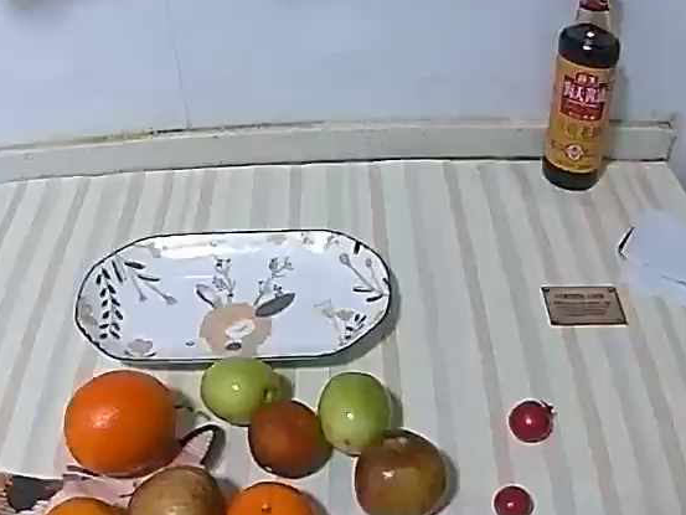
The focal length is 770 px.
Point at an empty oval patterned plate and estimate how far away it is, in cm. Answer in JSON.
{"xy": [235, 294], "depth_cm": 70.4}
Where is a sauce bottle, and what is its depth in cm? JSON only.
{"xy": [583, 89], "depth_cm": 69.1}
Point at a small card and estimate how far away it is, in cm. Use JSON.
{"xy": [583, 305], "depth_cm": 67.0}
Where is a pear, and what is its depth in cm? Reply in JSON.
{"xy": [178, 510], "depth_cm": 50.5}
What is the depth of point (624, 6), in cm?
68.7
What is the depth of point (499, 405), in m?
0.60
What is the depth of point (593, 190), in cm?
78.0
